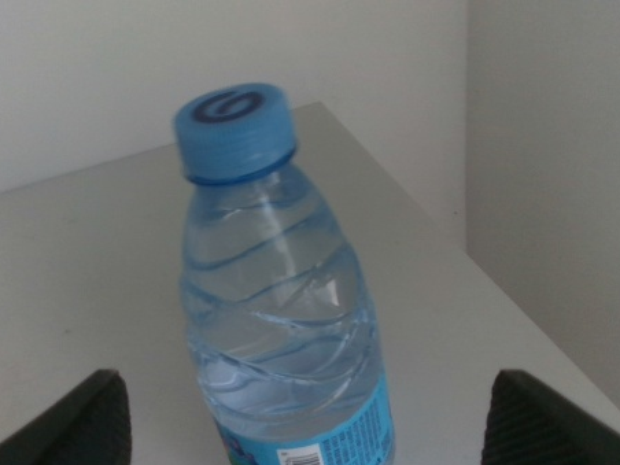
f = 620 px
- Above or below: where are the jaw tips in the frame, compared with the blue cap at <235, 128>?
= below
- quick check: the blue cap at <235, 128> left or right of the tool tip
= left
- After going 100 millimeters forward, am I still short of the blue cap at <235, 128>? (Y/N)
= N
